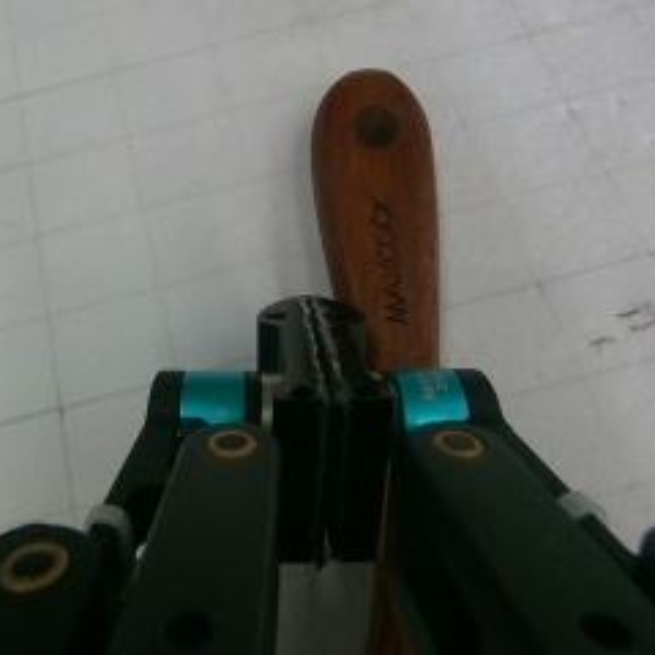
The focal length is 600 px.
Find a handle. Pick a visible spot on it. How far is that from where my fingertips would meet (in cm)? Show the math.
Where the fingertips would meet: at (292, 361), depth ~ 11.2 cm
Handle: at (372, 159), depth ~ 11.3 cm
Forward = object depth - fingertip depth = 11.3 - 11.2 = 0.1 cm
Right of the fingertips ~ 1.5 cm
Down from the fingertips ~ -3.8 cm
Straight-line distance = sqrt(forward**2 + right**2 + down**2) = sqrt(0.1**2 + 1.5**2 + (-3.8)**2) = 4.1 cm
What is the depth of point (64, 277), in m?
0.124
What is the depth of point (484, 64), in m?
0.134
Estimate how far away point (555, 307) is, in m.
0.113
